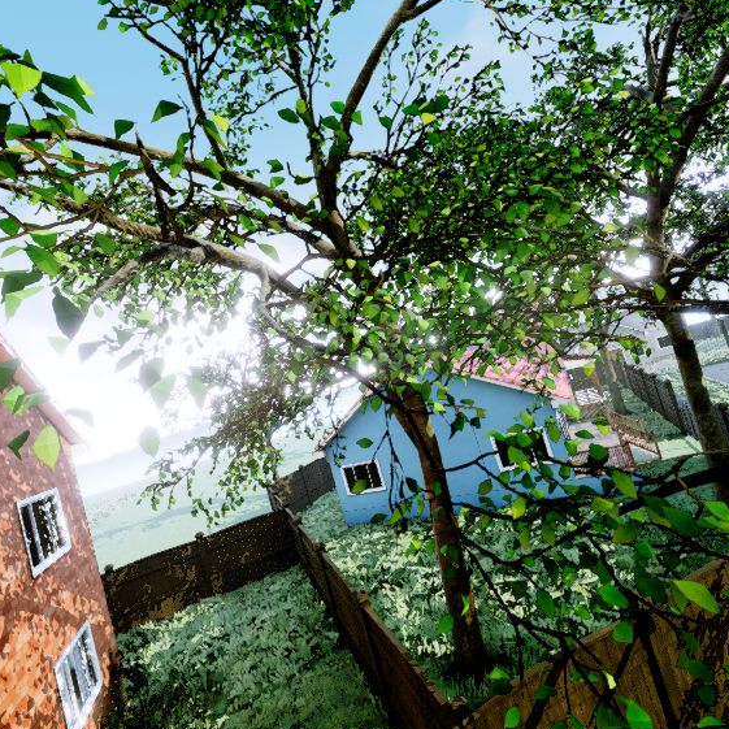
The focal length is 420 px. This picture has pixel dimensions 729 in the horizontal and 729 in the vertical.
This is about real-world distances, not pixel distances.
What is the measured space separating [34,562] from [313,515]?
53.3 feet

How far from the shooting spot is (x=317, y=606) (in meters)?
12.5

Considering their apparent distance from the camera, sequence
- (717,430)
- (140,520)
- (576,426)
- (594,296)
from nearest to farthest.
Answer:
(717,430) → (576,426) → (594,296) → (140,520)

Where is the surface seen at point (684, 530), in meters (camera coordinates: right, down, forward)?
(1.23, 0.64, 1.67)

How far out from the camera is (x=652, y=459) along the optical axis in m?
17.5

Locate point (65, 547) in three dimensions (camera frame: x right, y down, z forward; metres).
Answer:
(-6.58, 4.02, 8.87)

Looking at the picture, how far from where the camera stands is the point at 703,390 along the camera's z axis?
11221 mm

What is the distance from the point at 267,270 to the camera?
507cm

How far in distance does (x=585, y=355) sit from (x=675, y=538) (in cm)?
2668

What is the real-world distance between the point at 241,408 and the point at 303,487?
1738cm

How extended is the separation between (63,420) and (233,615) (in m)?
8.35

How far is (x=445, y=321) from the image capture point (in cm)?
373

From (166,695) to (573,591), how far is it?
10.4 m

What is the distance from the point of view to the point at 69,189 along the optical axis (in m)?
2.03

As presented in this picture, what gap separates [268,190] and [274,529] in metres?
13.2

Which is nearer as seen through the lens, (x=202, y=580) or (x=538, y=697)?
(x=538, y=697)

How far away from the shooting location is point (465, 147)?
8.39 m

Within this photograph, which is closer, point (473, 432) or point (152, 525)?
point (473, 432)

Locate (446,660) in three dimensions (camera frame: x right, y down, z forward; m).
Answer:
(1.72, 6.32, 8.99)

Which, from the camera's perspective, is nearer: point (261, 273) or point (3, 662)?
point (261, 273)

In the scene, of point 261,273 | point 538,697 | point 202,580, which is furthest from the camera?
point 202,580

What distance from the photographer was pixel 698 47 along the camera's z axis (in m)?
11.3

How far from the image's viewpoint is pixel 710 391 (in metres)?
27.0
